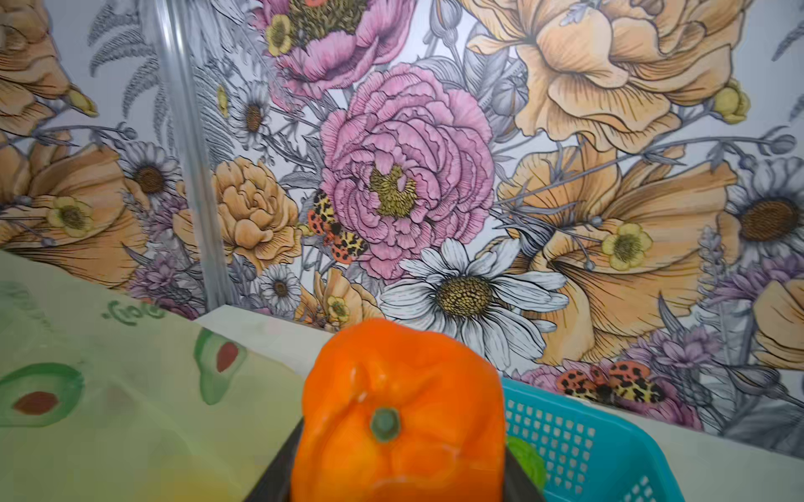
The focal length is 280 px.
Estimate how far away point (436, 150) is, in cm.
47.8
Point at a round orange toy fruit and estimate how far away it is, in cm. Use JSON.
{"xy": [403, 436], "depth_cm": 6.8}
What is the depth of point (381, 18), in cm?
45.4
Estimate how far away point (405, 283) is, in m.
0.571
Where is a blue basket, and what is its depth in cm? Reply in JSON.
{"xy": [607, 464], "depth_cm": 30.8}
